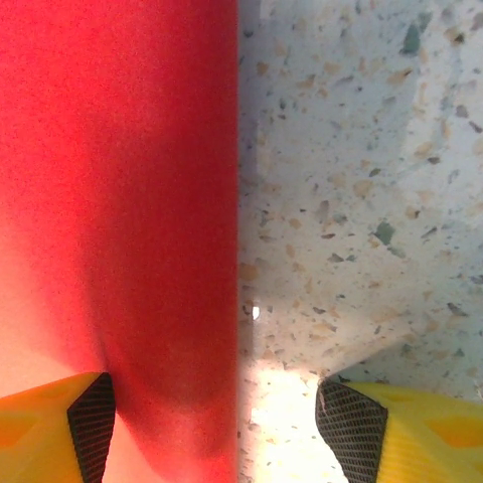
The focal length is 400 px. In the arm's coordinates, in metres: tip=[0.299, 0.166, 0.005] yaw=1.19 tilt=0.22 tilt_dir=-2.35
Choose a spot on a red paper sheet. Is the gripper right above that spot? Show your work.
Red paper sheet: pixel (68, 136)
Going straight down, the gripper lands at: (226, 391)
Gap right in the picture ≈ -0.029 m
Gap up in the picture ≈ 0.059 m
Picture right, in the arm's axes = (cos(yaw), sin(yaw)) = (cos(1.19), sin(1.19)) = (0.372, 0.928)
Picture up, in the arm's axes = (-sin(yaw), cos(yaw)) = (-0.928, 0.372)
Move = gap right * picture right + gap up * picture up = -0.029 * (0.372, 0.928) + 0.059 * (-0.928, 0.372) = (-0.066, -0.005) m
Target = tip + move = (0.299, 0.166) + (-0.066, -0.005) = (0.233, 0.161) m
Distance to move = sqrt((-0.066)^2 + (-0.005)^2) = 0.066 m
Lined up (within 0.02 m)? 0.066 >= 0.02, so no
